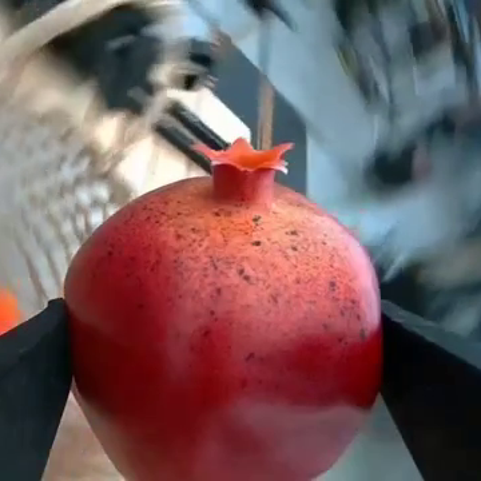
1. What distance separates the dark red speckled pomegranate seen at (223, 333) from the camera?
(1) 4.6 inches
(2) 3.1 inches
2
